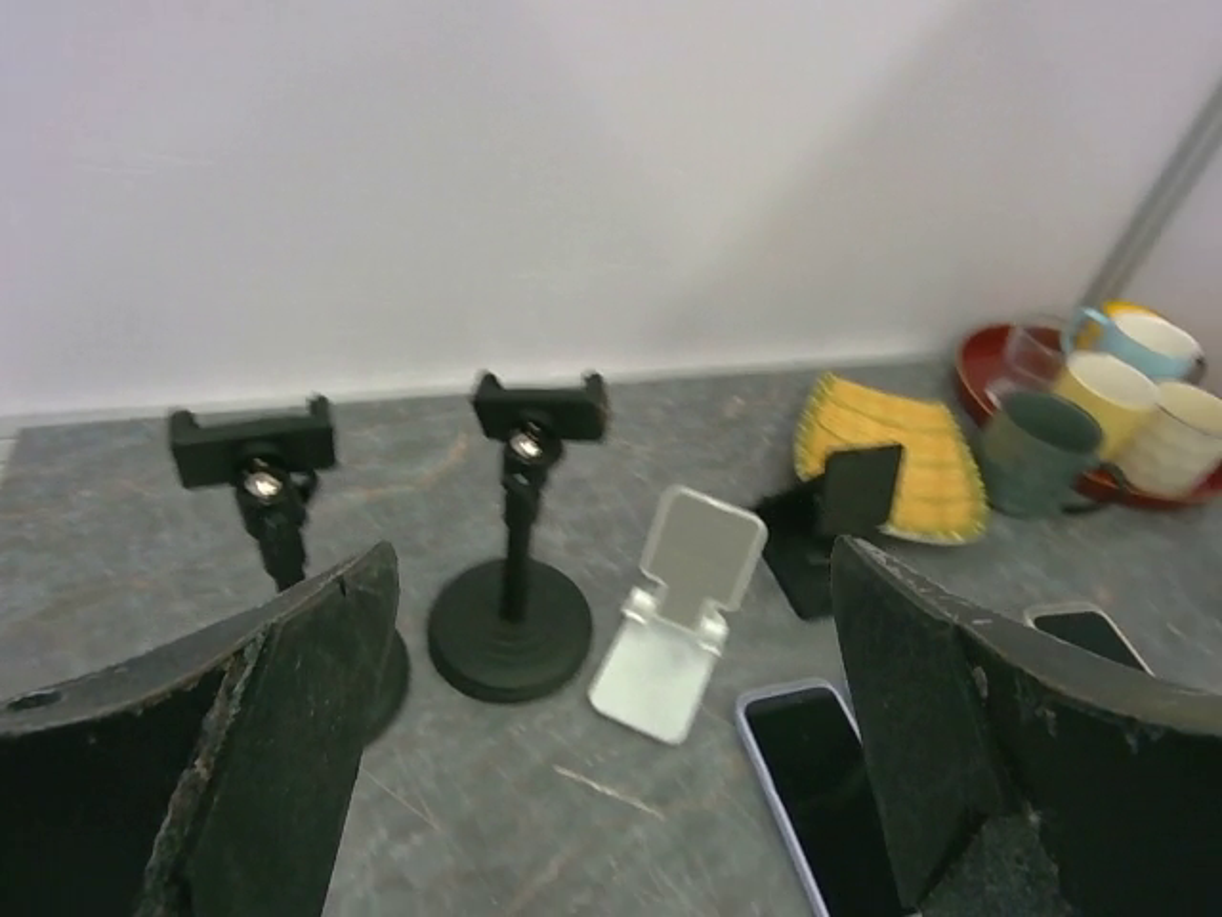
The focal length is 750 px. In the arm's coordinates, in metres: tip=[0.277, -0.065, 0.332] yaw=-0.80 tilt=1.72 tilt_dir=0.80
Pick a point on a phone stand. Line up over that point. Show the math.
Phone stand: at (701, 545)
Going straight down, the gripper lands: below the picture
Gap right in the picture ≈ 0.082 m
Gap up in the picture ≈ 0.218 m
Picture right, in the arm's axes = (cos(yaw), sin(yaw)) = (cos(-0.80), sin(-0.80)) = (0.697, -0.717)
Picture up, in the arm's axes = (-sin(yaw), cos(yaw)) = (0.717, 0.697)
Move = gap right × picture right + gap up × picture up = 0.082 × (0.697, -0.717) + 0.218 × (0.717, 0.697) = (0.213, 0.093) m
New position = tip + move = (0.277, -0.065) + (0.213, 0.093) = (0.490, 0.028) m
Length of the move = √(0.213² + 0.093²) = 0.232 m
Lined up before the move (within 0.02 m)? 0.232 ≥ 0.02, so no
